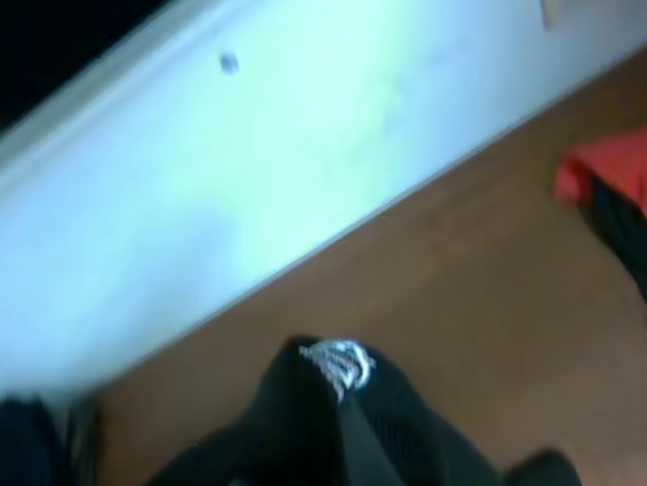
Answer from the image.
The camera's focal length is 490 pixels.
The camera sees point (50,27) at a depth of 53.6 cm.
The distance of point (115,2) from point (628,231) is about 61.3 cm.
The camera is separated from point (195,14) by 46.5 cm.
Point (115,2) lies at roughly 51.4 cm from the camera.
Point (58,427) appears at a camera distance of 76.7 cm.
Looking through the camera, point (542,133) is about 68.3 cm away.
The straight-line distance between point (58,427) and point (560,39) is 92.6 cm.
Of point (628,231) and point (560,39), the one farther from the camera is point (560,39).
